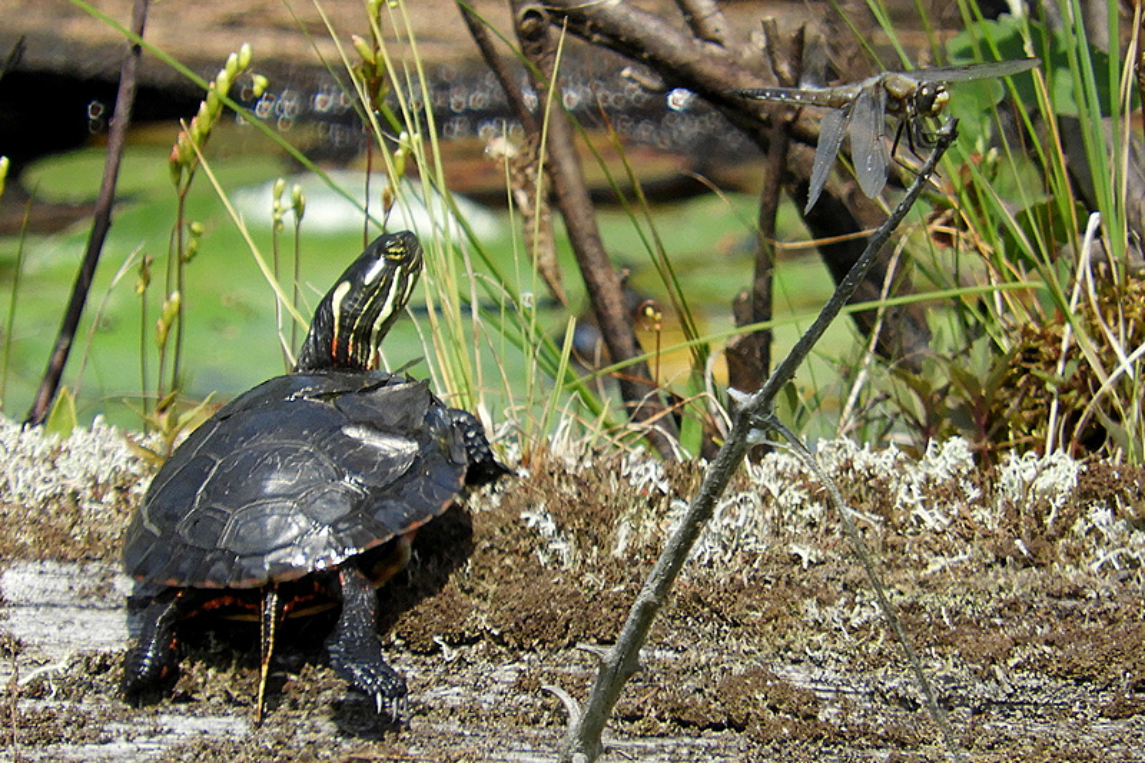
Question: From the camera, how far is the dragonfly?
A: 12.9 inches
B: 6.2 inches
Answer: A

